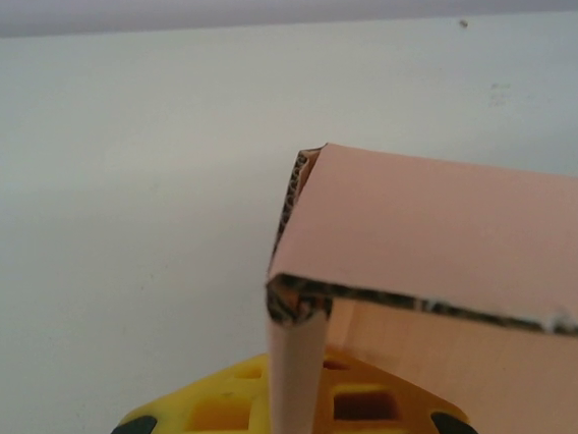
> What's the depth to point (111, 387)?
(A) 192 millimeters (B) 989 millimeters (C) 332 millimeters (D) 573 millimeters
A
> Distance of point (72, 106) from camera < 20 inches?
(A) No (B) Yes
B
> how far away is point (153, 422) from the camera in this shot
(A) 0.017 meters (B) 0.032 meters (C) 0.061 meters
C
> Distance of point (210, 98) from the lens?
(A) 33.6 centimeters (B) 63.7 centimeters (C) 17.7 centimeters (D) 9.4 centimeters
A
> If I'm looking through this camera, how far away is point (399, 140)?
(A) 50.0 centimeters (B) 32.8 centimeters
B
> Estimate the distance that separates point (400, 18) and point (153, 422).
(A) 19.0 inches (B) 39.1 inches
A
